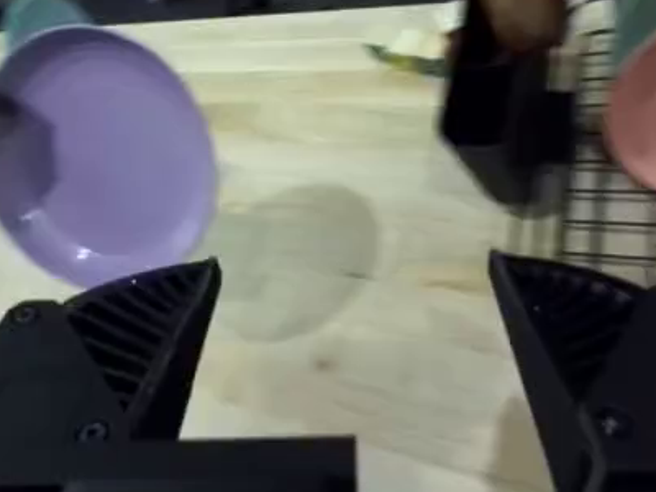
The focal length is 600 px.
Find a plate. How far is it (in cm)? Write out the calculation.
Pixel: (112, 171)
Opposite edges: (26, 253), (149, 49)
Size in the image = sqrt((149 - 26)**2 + (253 - 49)**2) = 238 px
Actual size ~ 16.6 cm
Depth = focal length * actual size / size in the image = 600 * 16.6 / 238 = 41.8 cm
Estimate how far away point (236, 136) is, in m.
0.68
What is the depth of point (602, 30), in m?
0.55
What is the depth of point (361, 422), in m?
0.48
